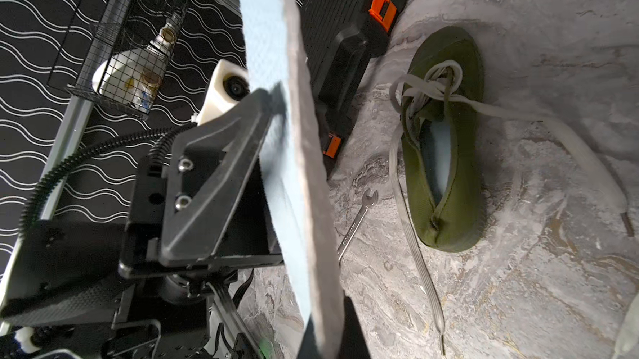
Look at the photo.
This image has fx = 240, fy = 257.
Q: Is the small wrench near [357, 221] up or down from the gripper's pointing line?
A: down
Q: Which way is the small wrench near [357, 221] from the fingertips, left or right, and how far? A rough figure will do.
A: right 3 cm
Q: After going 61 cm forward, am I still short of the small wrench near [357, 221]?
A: no
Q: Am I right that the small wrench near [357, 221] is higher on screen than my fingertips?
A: yes
